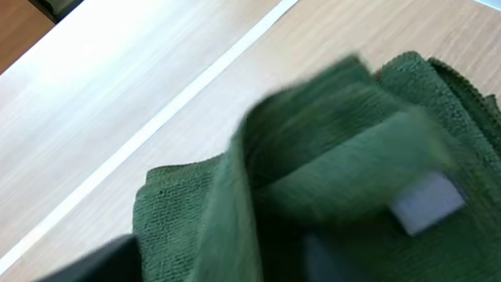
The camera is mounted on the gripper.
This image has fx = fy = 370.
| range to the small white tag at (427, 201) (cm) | 13.1 |
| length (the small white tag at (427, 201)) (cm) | 2.3 |
